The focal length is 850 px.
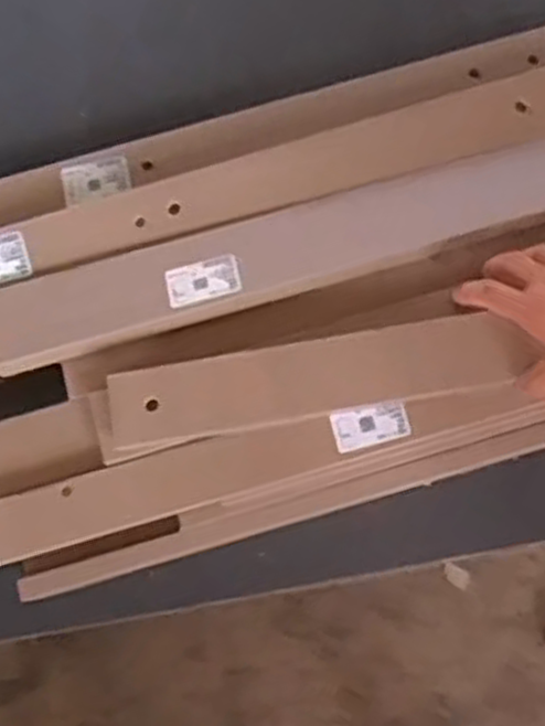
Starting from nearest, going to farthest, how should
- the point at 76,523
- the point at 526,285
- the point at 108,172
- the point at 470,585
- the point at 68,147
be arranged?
the point at 526,285, the point at 76,523, the point at 108,172, the point at 68,147, the point at 470,585

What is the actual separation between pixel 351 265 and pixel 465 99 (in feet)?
0.604

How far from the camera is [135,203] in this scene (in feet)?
2.562

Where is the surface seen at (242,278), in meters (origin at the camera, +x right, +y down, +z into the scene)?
(-0.025, -0.073, 0.742)

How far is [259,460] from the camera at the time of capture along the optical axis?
0.703 metres

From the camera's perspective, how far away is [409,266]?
72.1cm

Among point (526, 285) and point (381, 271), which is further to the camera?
point (381, 271)

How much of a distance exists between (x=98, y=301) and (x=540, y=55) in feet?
1.595

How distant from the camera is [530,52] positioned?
2.692 feet

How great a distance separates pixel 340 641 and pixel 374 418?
0.591 m

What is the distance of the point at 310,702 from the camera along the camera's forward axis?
116.2cm

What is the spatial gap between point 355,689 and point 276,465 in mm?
591

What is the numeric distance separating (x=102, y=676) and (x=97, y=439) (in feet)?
2.086

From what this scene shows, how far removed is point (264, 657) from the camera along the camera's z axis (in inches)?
46.68

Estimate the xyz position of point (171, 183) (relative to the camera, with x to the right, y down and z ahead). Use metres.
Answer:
(-0.090, -0.162, 0.781)

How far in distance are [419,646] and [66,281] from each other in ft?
2.361

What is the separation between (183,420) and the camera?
69.1 centimetres

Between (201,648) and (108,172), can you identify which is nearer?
(108,172)

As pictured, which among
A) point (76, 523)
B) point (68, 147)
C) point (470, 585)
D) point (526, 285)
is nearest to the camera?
point (526, 285)

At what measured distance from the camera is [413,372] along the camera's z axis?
68.7 cm

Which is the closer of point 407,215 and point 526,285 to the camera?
point 526,285

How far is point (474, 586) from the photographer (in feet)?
3.867

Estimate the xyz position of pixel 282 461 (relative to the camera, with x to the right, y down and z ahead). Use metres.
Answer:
(0.010, 0.081, 0.704)
